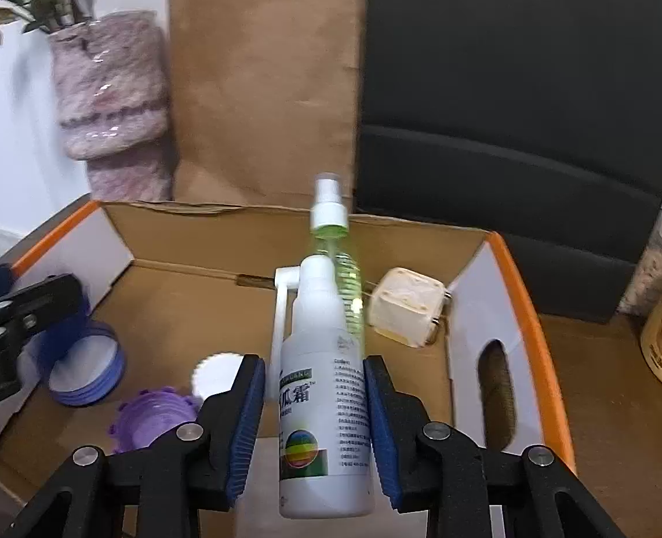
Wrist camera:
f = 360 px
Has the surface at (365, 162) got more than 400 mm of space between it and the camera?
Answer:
no
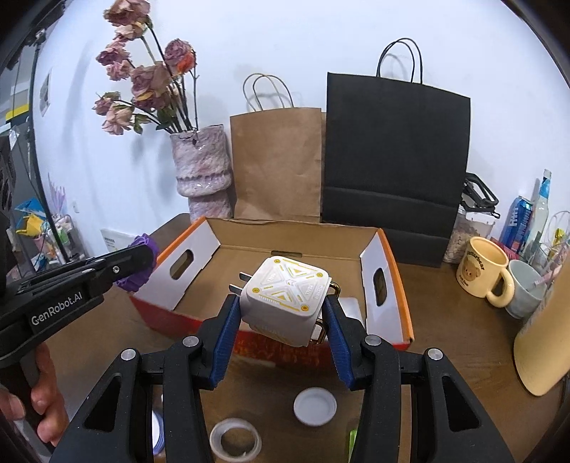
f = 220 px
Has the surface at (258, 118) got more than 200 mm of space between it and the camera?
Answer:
yes
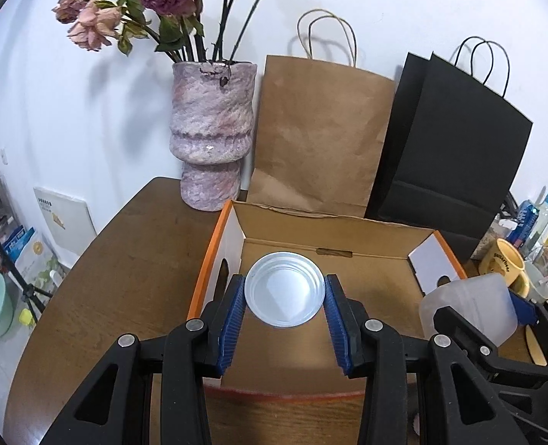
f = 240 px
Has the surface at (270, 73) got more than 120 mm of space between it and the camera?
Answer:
yes
